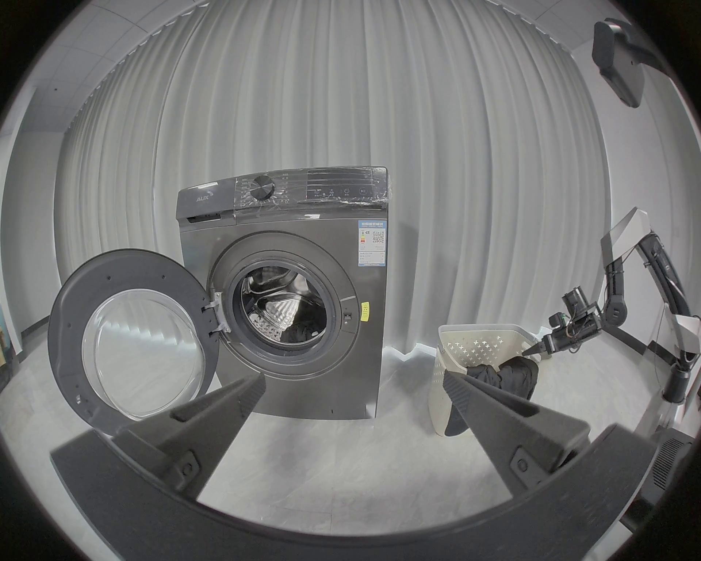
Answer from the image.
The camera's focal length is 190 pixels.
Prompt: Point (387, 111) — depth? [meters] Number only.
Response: 0.689

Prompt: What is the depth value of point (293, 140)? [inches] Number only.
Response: 29.9

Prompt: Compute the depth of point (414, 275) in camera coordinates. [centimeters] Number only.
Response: 88.4

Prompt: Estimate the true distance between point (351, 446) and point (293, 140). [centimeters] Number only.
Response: 129.8

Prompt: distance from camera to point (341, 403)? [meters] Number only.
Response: 0.592

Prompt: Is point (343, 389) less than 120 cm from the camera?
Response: yes

